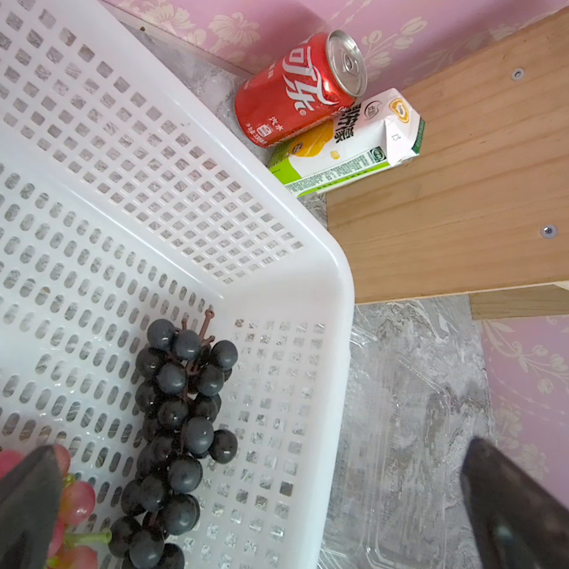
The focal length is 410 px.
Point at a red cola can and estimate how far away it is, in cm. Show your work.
Location: (310, 83)
Endpoints: (280, 59), (322, 121)
Size in pixels = √((322 − 280)² + (121 − 59)²) = 75 px
True size ≈ 6.0 cm
Depth = focal length × true size / size in pixels = 410 × 6.0 / 75 = 32.8 cm
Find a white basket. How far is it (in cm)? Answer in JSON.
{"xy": [58, 208], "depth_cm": 26.7}
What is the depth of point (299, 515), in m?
0.23
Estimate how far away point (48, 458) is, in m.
0.09
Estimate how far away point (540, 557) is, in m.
0.07
